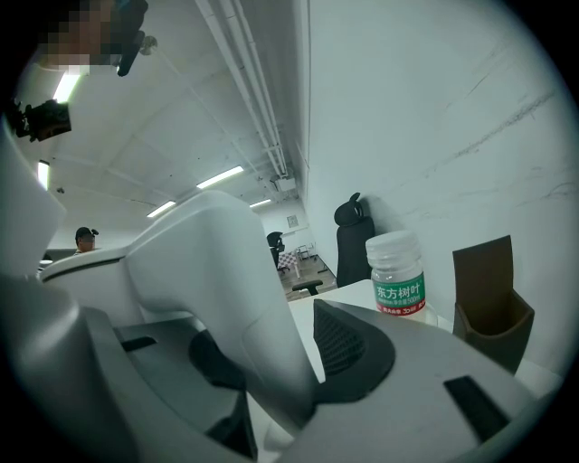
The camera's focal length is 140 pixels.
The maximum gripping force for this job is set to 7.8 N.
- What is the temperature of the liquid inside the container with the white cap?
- The temperature cannot be determined from the photo.
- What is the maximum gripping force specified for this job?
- The maximum gripping force is 7.8 N.
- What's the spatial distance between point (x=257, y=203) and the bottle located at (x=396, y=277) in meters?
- 5.49 metres
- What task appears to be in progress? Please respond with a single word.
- Grasping
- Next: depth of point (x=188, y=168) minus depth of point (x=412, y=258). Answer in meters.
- 2.93 metres
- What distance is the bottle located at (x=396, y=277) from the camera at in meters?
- 0.08 metres
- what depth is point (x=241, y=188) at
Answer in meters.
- 4.85 metres
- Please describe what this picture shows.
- A wide-angle view shows a white and grey robotic gripper near a white-capped bottle with a green and red label and a dark brown open holder, beside a pale wall in a room with ceiling lights, a black chair and a person in a dark cap in the background.
